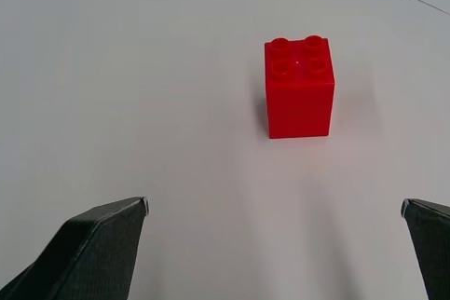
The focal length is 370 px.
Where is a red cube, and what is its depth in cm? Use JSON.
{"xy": [299, 85], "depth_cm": 16.2}
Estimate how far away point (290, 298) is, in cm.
14.4
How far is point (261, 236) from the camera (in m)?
0.161
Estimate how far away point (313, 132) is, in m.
0.188
